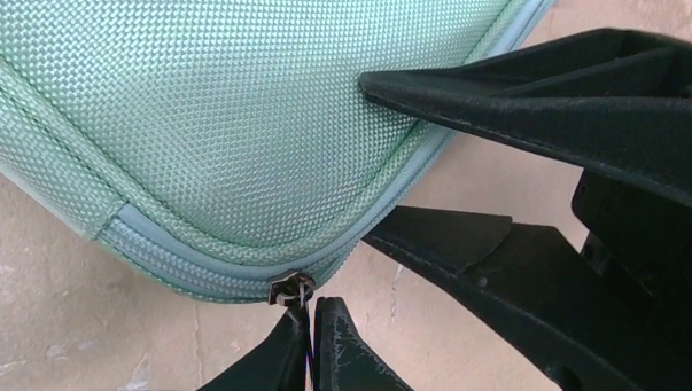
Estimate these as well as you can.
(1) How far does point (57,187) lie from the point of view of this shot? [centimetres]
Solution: 10.8 cm
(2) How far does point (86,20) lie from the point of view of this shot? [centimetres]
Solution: 11.0 cm
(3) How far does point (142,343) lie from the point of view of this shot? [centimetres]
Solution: 19.4 cm
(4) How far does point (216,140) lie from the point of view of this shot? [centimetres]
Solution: 12.2 cm
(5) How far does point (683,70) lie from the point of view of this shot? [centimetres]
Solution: 12.1 cm
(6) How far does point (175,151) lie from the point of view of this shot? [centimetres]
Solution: 11.8 cm
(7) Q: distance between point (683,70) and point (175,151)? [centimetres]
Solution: 12.5 cm
